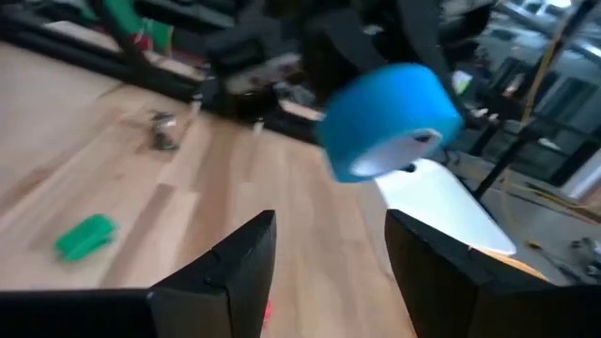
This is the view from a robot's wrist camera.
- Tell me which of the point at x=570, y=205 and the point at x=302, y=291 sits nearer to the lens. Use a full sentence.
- Of the point at x=570, y=205 and the point at x=302, y=291, the lower depth value goes to the point at x=302, y=291.
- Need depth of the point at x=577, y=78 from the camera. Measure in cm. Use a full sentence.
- From the look of it, the point at x=577, y=78 is 373.5 centimetres from the camera.
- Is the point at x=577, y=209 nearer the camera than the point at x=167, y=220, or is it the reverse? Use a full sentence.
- Comparing the point at x=577, y=209 with the point at x=167, y=220, the nearer to the camera is the point at x=167, y=220.
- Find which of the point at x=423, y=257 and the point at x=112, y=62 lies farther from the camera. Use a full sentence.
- Depth comparison of the point at x=423, y=257 and the point at x=112, y=62: the farther is the point at x=112, y=62.
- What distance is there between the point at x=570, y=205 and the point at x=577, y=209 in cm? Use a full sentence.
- From the point at x=570, y=205 to the point at x=577, y=209 it is 9.0 centimetres.
